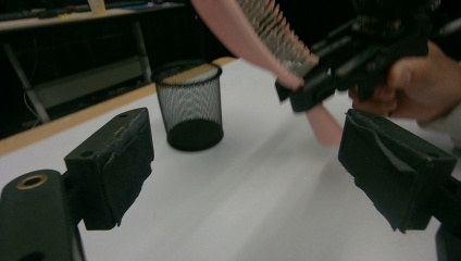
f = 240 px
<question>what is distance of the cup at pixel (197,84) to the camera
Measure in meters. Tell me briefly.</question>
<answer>The distance from the camera to the cup at pixel (197,84) is 0.264 meters.</answer>
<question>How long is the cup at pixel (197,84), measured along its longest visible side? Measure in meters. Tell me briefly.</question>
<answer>Taking its longest dimension, the cup at pixel (197,84) measures about 0.125 meters.</answer>
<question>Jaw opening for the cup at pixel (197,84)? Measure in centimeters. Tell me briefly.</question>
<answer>A gripper closing on the cup at pixel (197,84) needs an opening of about 7.5 centimeters.</answer>
